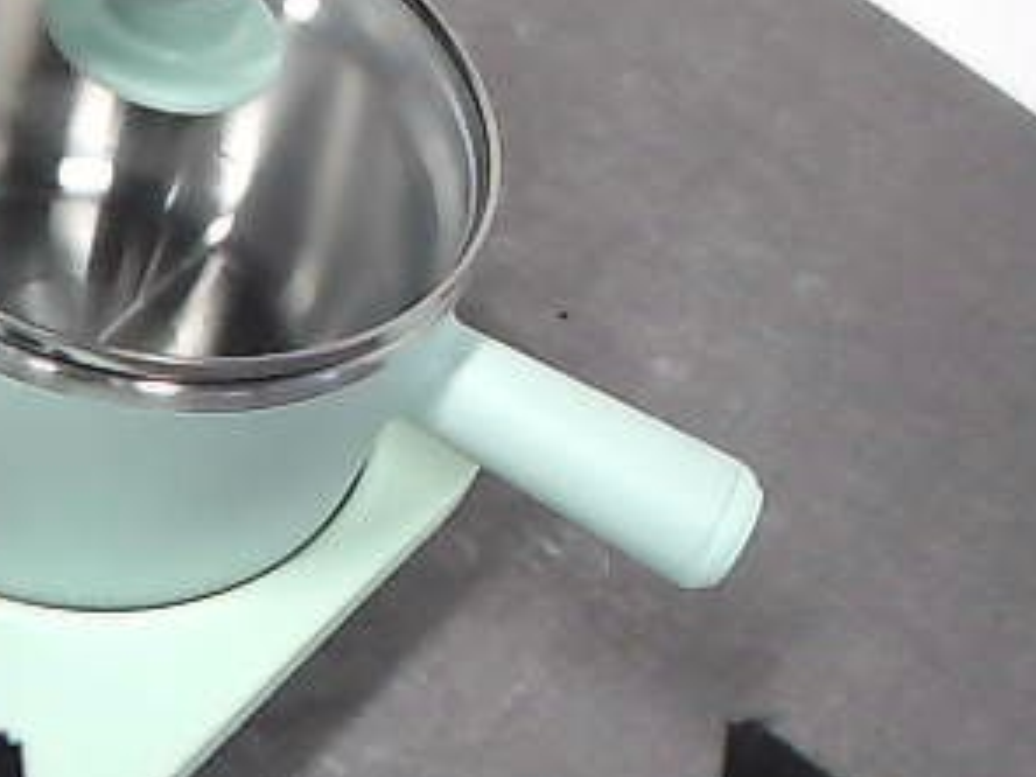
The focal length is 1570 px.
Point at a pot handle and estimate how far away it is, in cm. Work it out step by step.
Position in the image: (596, 460)
Opposite edges: (432, 385), (745, 541)
Span in the image = √((745 - 432)² + (541 - 385)²) = 350 px
Real span ≈ 7.8 cm
Depth = focal length × real span / span in the image = 1570 × 7.8 / 350 = 35.0 cm
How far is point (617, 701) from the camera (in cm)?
45.6
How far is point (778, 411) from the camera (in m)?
0.551
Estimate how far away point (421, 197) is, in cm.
35.8
